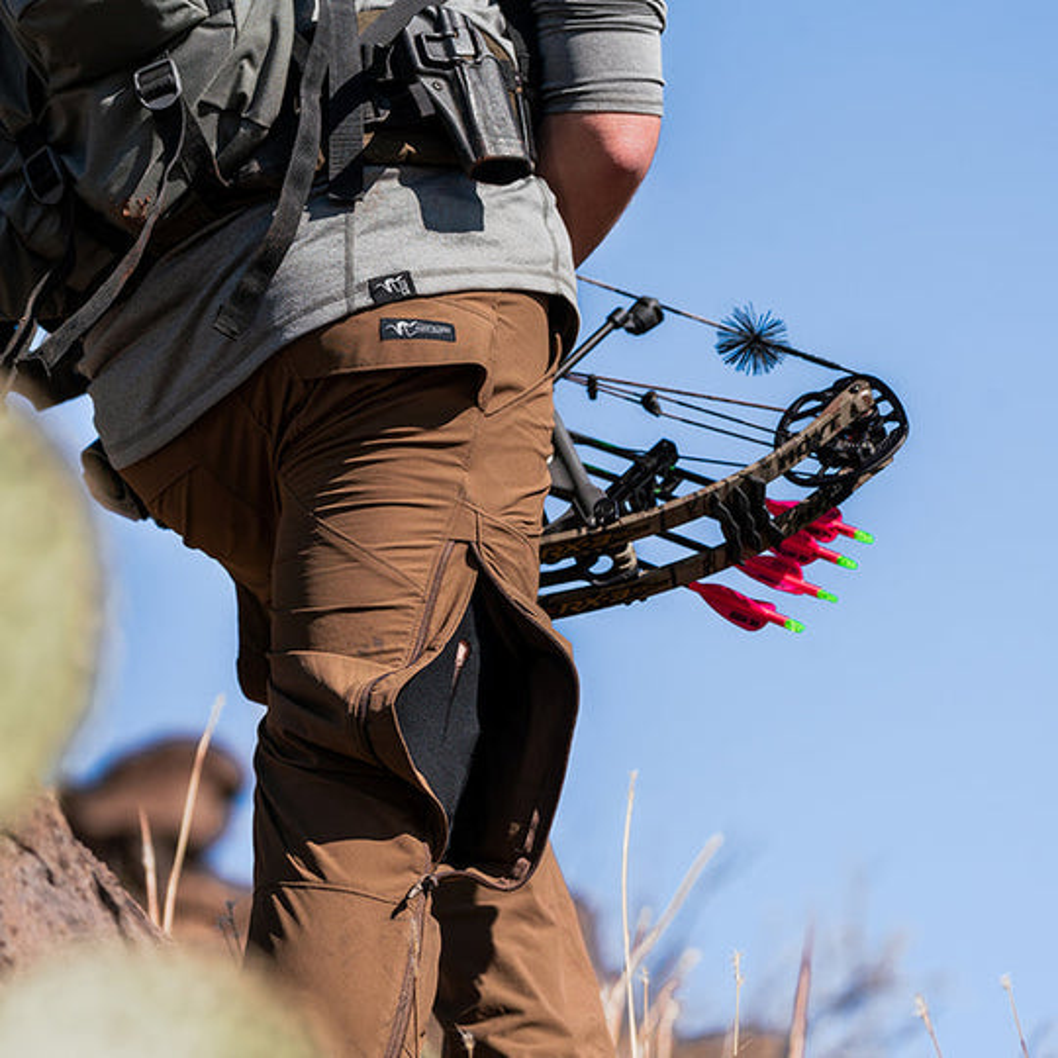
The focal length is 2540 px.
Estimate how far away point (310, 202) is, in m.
2.44
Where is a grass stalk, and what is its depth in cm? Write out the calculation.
Position in the image: (189, 816)
Endpoints: (163, 931), (220, 694)
Apparent span = √((220 - 163)² + (931 - 694)²) = 244 px
True span ≈ 25.9 cm
Distance = focal length × true span / apparent span = 2540 × 25.9 / 244 = 269.6 cm
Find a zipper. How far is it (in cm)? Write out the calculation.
Position in the image: (418, 635)
Endpoints: (361, 720), (453, 543)
Apparent span = √((453 - 361)² + (720 - 543)²) = 199 px
True span ≈ 17.9 cm
Distance = focal length × true span / apparent span = 2540 × 17.9 / 199 = 228.5 cm
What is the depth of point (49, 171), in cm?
245.9
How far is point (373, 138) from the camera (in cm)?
245.3
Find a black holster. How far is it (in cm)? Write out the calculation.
Position in the image: (469, 95)
Endpoints: (420, 16), (520, 179)
Apparent span = √((520 - 420)² + (179 - 16)²) = 191 px
True span ≈ 18.5 cm
Distance = focal length × true span / apparent span = 2540 × 18.5 / 191 = 246.0 cm
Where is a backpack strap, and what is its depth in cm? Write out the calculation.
Position in the image: (173, 153)
Endpoints: (51, 369), (177, 71)
Apparent span = √((177 - 51)² + (369 - 71)²) = 324 px
True span ≈ 30.3 cm
Distance = focal length × true span / apparent span = 2540 × 30.3 / 324 = 237.5 cm
